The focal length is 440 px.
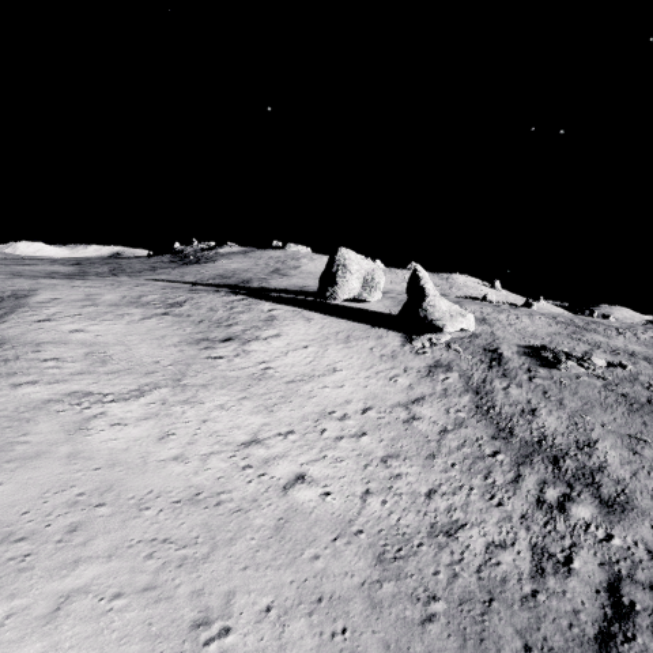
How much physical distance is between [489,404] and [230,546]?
64.6 ft

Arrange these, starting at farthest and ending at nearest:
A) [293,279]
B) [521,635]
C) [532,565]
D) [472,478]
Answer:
[293,279], [472,478], [532,565], [521,635]

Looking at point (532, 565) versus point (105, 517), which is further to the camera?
point (532, 565)

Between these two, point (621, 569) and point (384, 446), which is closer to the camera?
point (621, 569)

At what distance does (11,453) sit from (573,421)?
28.6 metres

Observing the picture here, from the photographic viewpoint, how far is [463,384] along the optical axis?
31.0 m

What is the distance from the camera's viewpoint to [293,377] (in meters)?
28.2

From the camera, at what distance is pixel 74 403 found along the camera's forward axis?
769 inches

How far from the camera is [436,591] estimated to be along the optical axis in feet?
47.2

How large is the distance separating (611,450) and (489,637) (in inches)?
624

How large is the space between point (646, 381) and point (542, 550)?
876 inches

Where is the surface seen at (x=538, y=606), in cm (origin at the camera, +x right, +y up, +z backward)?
(650, -857, -1450)

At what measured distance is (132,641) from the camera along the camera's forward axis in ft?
34.2

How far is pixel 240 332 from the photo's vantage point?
34157 millimetres

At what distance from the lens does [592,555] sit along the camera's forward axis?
1716 centimetres

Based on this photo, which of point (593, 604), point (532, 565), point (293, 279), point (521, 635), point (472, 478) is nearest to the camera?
point (521, 635)

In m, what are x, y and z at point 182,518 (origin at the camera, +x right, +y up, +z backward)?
(-4.75, -6.29, -14.75)

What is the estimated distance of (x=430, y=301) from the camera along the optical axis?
1565 inches

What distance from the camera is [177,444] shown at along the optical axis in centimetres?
1870

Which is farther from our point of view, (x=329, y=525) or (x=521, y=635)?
(x=329, y=525)

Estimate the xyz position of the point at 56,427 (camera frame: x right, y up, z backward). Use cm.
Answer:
(-1084, -402, -1745)

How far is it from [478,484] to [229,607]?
12871 millimetres

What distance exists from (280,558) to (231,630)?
3.04 metres
